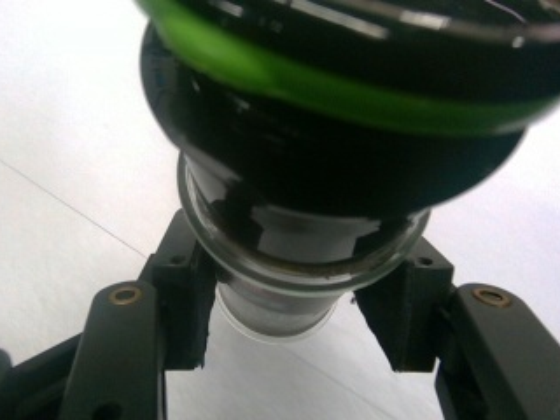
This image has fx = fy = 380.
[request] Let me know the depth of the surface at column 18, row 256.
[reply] 18.4 cm
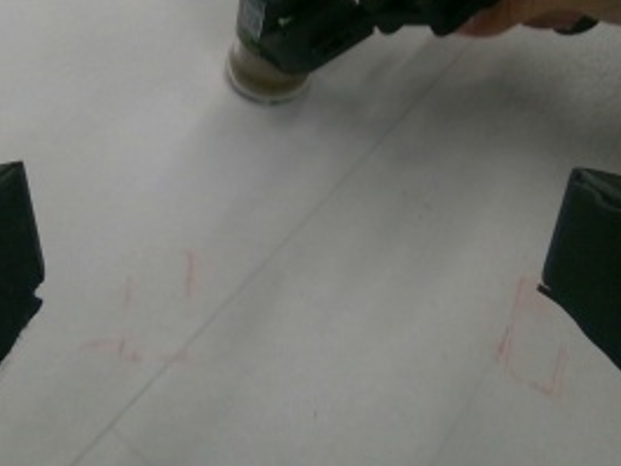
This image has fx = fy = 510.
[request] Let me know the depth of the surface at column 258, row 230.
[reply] 20.8 cm
